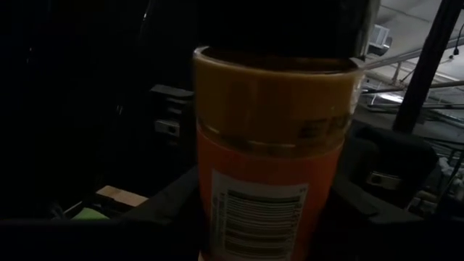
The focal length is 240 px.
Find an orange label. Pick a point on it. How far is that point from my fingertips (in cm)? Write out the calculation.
Where the fingertips would meet: at (255, 173), depth ≈ 11.0 cm
Orange label: at (264, 193), depth ≈ 6.6 cm
Forward = object depth - fingertip depth = 6.6 - 11.0 = -4.4 cm
Right of the fingertips ≈ -0.1 cm
Down from the fingertips ≈ -0.2 cm
Straight-line distance = √(forward² + right² + down²) = √((-4.4)² + (-0.1)² + (-0.2)²) = 4.4 cm
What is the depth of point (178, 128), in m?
0.162
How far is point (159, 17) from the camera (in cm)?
135.3
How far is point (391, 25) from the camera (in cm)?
353.0
